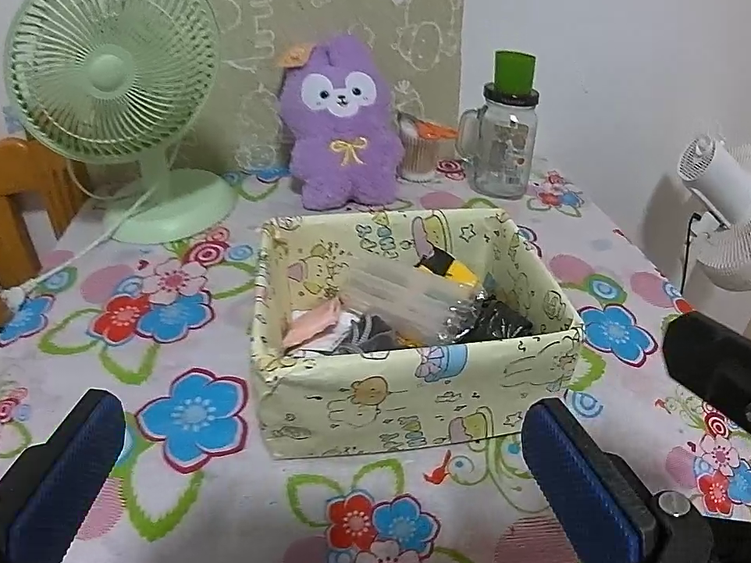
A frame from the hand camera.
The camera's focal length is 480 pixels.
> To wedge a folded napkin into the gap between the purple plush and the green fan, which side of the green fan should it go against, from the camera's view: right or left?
right
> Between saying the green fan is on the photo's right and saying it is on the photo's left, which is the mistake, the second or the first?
the first
